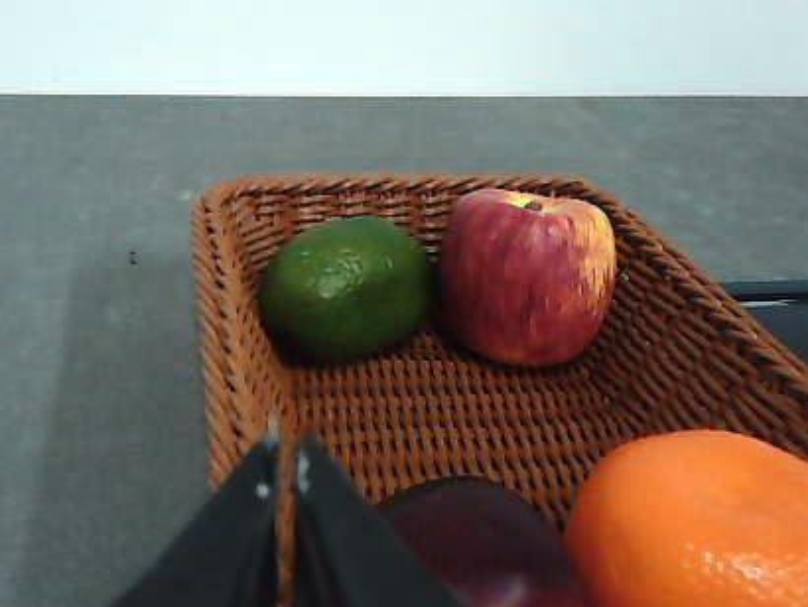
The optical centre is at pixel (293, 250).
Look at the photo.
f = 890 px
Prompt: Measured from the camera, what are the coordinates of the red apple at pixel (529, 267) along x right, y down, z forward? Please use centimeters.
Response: (9.0, 0.6, 34.4)

